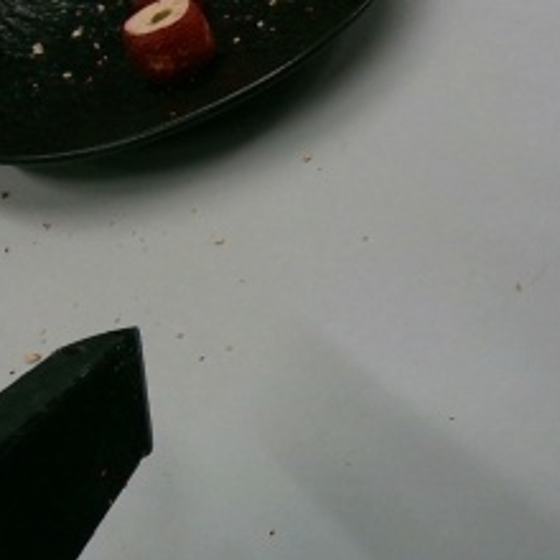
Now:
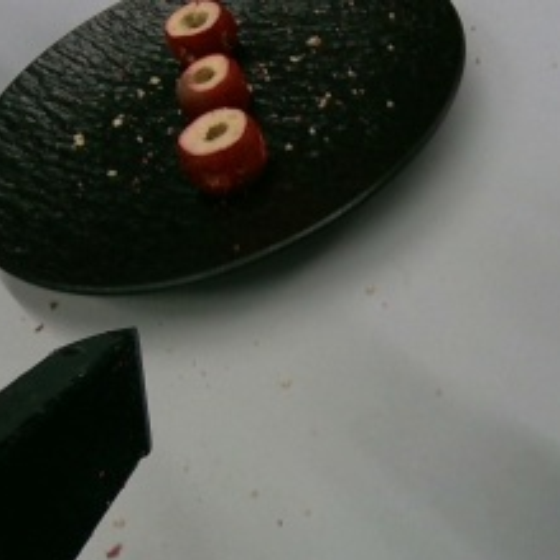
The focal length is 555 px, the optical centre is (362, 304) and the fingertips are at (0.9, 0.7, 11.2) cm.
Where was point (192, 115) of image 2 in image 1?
[138, 7]
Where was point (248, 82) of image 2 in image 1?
out of view
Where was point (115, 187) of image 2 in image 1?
[69, 86]
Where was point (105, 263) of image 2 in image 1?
[49, 140]
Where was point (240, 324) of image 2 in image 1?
[181, 196]
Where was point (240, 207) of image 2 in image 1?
[184, 90]
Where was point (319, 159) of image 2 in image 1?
[264, 45]
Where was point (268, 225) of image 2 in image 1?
[206, 95]
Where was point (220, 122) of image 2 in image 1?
[165, 8]
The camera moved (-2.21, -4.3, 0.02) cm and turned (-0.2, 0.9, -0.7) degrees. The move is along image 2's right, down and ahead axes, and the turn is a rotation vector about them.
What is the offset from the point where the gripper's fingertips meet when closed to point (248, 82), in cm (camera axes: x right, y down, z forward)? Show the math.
Match in image 1: out of view, so can't triangulate
Estimated depth ≈ 24.2 cm
Right of the camera = (x - centre x) * depth / focal length = (248 - 362) * 24.2 / 555 = -5.0 cm
Down from the camera = (y - centre y) * depth / focal length = (82 - 304) * 24.2 / 555 = -9.7 cm
From the fingertips = (right, down, depth) - fingertips = (-5.0, -9.7, 24.2) - (0.9, 0.7, 11.2) = (-5.9, -10.4, 13.0) cm
Would the fingertips close on that exact spot? no
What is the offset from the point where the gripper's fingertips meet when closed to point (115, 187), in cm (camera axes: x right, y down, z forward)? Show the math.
Match in image 1: (69, 86)
Lens distortion: small
Corrected for the turn = (69, 86) rotated by (0.2, -0.9, 0.7) degrees = (60, 78)
Shift in y = 78 - 187 = -109 px
Pixels from centre = 78 - 304 = -226 px
Depth = (focal length * move down - pixels from centre * move ahead) / shift = (555 * (-4.3) - (-226) * 0.02) / (-109) = (-2386.5 - (-4.52)) / (-109) = -2381.98 / (-109) = 21.9 cm
Right of the camera = (x - centre x) * depth / focal length = (115 - 362) * 21.9 / 555 = -9.7 cm
Down from the camera = (y - centre y) * depth / focal length = (187 - 304) * 21.9 / 555 = -4.6 cm
From the fingertips = (right, down, depth) - fingertips = (-9.7, -4.6, 21.9) - (0.9, 0.7, 11.2) = (-10.6, -5.3, 10.7) cm
Would the fingertips close on that exact spot? no
